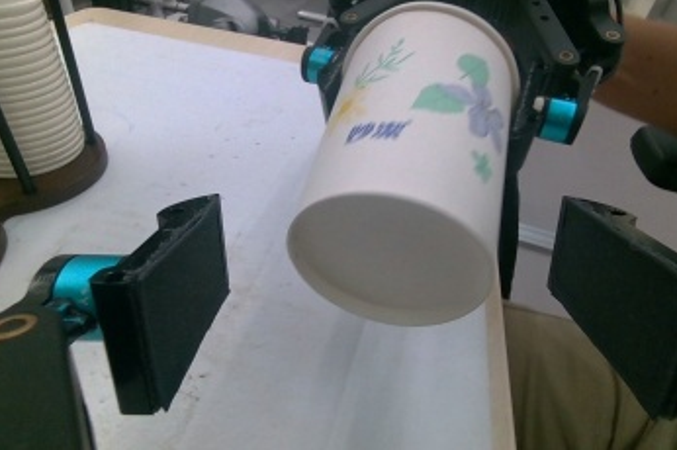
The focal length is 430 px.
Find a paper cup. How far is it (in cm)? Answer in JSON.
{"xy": [392, 235], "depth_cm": 10.5}
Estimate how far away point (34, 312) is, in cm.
6.6
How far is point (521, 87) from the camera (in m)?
0.16
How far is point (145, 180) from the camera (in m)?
0.32
